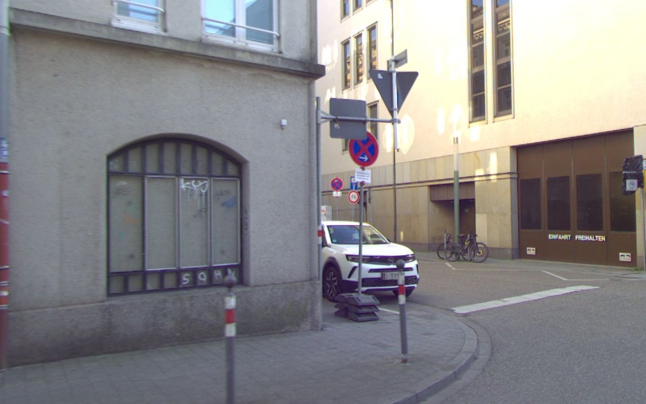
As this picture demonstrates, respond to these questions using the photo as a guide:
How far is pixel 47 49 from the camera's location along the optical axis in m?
5.97

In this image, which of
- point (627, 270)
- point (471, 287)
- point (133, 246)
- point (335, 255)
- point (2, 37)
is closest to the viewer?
point (2, 37)

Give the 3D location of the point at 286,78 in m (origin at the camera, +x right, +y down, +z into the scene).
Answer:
(-0.50, -1.66, 7.39)

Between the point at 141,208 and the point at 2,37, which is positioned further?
the point at 141,208

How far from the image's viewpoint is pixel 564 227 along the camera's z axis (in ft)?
57.1

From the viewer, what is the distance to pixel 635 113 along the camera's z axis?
14.6 metres

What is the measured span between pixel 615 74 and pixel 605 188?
3424 mm

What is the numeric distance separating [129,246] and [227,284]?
1.29m

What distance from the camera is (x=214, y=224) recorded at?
7079 mm

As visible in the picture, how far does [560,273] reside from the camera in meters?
12.9

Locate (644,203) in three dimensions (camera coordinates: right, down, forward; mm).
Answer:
(9362, 57, 14395)

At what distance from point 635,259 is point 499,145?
6338mm

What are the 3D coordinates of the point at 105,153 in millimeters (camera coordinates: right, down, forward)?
(-2463, -538, 6256)

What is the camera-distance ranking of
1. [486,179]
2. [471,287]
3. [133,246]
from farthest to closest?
[486,179] → [471,287] → [133,246]

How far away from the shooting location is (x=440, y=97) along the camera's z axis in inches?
883

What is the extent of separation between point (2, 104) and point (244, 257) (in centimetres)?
312

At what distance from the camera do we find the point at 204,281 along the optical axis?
6.96m

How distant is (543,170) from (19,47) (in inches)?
653

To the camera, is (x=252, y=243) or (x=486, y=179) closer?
(x=252, y=243)

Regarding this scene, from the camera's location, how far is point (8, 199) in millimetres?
5772

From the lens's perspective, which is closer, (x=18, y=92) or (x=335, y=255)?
(x=18, y=92)

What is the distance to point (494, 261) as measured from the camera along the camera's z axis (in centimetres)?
1717

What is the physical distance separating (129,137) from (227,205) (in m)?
1.48
